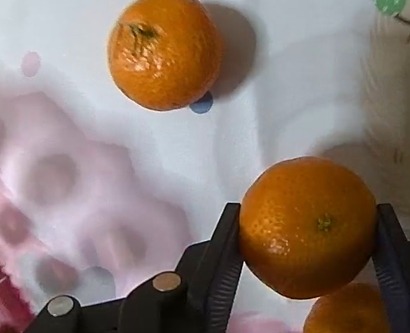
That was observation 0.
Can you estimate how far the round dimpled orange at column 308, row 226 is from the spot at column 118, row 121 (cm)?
9.9 centimeters.
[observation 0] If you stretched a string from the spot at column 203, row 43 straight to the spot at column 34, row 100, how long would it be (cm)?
9.5 centimeters.
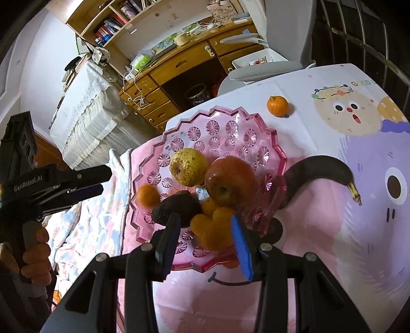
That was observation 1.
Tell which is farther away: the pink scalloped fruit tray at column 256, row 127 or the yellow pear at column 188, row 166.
The yellow pear.
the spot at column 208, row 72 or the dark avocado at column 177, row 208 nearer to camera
The dark avocado at column 177, row 208.
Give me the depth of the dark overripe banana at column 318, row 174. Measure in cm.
18.6 centimeters.
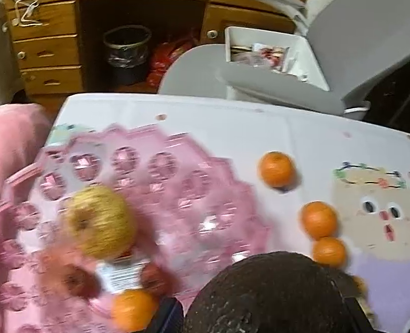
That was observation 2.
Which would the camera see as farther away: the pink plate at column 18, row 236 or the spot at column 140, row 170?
The spot at column 140, row 170.
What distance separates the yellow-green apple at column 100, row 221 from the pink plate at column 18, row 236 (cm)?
9.6 centimeters.
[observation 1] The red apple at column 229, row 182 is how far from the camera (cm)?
18.6 centimeters.
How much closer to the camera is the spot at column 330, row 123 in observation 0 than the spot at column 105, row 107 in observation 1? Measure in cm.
89.1 centimeters.
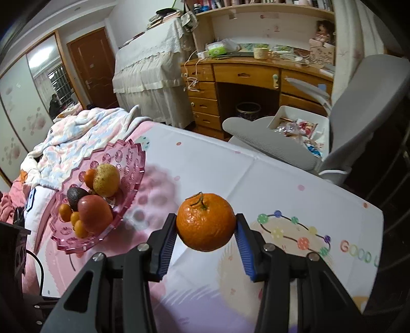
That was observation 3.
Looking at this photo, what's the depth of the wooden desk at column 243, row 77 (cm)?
85.1 centimeters.
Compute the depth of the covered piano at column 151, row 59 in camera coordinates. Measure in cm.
116.5 centimeters.
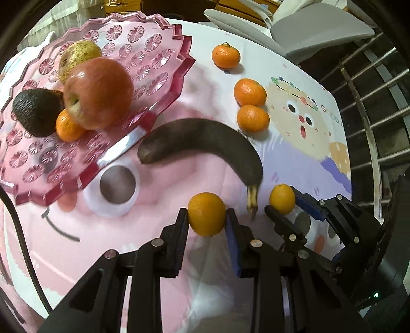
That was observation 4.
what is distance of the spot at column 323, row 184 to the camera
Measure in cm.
21.5 centimeters.
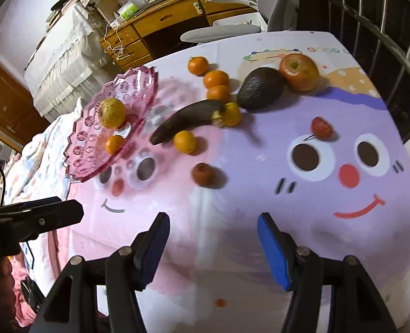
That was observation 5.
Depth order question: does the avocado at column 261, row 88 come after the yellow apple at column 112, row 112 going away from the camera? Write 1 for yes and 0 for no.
0
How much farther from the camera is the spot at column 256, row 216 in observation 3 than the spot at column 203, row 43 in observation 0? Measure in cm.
10.2 centimeters.
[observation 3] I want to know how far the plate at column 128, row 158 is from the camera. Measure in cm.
31.6 centimeters.
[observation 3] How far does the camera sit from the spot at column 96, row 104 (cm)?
241.5 centimeters.
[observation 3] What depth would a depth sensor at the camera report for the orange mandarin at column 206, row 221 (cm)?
10.2 centimeters.
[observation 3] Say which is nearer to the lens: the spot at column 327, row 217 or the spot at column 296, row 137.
The spot at column 327, row 217.
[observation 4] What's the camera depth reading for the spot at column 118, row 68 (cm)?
9.6 centimeters.
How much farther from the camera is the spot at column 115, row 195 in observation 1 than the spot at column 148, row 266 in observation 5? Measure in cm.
60.5 centimeters.
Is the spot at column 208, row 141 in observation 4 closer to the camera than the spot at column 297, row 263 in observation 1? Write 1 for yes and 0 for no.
0
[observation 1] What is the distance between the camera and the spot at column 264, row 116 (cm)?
29.7 centimeters.
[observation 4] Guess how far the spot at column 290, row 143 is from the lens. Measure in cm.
20.9 centimeters.
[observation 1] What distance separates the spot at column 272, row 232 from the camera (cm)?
20.2 centimeters.
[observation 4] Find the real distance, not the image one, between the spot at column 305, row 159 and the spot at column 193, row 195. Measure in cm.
18.4 centimeters.
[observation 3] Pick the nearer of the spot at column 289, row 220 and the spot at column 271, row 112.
The spot at column 289, row 220.
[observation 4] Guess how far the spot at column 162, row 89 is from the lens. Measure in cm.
11.3 centimeters.
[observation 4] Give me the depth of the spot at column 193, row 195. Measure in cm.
16.1 centimeters.
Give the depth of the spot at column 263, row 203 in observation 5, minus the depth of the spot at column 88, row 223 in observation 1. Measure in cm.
-54.5 centimeters.
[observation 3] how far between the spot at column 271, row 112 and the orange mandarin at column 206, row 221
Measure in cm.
142.4 centimeters.
